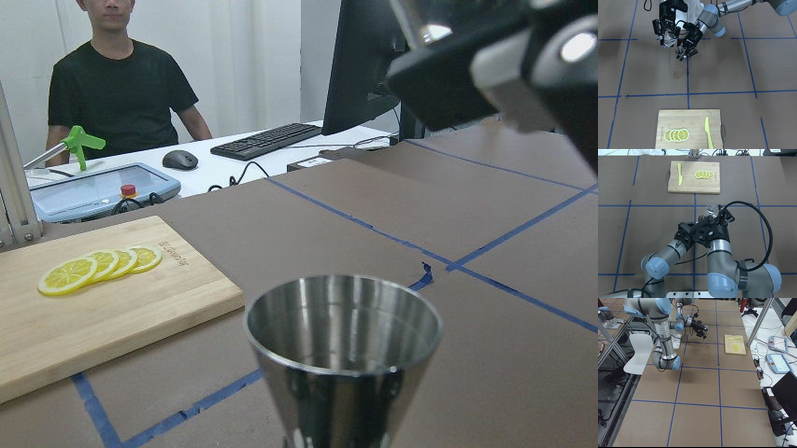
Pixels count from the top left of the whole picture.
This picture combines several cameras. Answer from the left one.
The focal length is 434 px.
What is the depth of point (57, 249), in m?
0.513
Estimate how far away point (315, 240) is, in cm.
57.7
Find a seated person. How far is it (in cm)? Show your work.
Position in the image: (117, 84)
Edge pixels: (51, 79), (187, 79)
Size in the image = 187 - 51 = 136 px
Actual size ≈ 49.4 cm
Distance = focal length * actual size / size in the image = 434 * 49.4 / 136 = 157.6 cm
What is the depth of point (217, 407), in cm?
32.6
